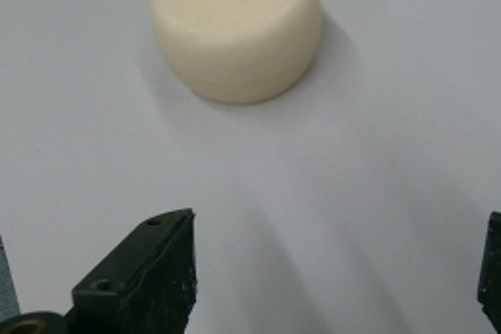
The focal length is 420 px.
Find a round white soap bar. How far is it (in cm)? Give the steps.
Position in the image: (237, 18)
Edges: (158, 36), (319, 36)
Apparent span = 319 − 158 = 161 px
Physical span ≈ 6.0 cm
Depth = focal length × physical span ÷ apparent span = 420 × 6.0 ÷ 161 = 15.7 cm
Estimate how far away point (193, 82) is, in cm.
16.1
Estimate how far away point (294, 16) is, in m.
0.15
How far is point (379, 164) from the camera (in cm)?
15.6
